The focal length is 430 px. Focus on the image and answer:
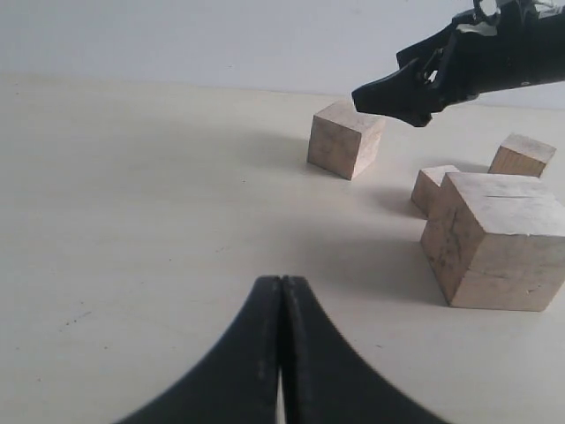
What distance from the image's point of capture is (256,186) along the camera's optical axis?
454 mm

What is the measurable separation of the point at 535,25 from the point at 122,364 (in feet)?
1.149

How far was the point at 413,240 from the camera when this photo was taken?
1.306 feet

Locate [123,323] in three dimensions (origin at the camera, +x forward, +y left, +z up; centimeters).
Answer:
(31.0, 11.2, -9.3)

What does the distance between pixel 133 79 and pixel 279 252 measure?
43.4cm

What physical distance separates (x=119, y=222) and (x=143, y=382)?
162 mm

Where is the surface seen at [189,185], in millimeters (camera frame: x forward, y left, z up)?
(449, 95, 8)

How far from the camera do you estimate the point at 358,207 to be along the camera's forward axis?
0.436 meters

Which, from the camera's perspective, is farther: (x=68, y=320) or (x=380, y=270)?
(x=380, y=270)

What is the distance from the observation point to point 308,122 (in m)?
0.594

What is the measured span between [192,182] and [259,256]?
127mm

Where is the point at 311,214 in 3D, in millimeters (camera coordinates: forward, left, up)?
(424, -30, -21)

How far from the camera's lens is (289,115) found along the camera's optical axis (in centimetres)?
61.1

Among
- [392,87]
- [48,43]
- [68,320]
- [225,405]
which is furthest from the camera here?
[48,43]

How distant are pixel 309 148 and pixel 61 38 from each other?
41.6 cm

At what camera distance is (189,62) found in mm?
657

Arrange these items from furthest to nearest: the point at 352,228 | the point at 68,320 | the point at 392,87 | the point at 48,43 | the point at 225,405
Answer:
1. the point at 48,43
2. the point at 352,228
3. the point at 392,87
4. the point at 68,320
5. the point at 225,405

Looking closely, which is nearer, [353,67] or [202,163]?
[202,163]

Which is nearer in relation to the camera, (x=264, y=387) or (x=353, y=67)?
(x=264, y=387)

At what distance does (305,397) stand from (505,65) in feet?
1.005

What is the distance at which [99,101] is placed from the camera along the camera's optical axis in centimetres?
60.2

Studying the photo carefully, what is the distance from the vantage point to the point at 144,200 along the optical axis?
16.69 inches

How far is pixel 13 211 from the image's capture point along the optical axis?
397 mm
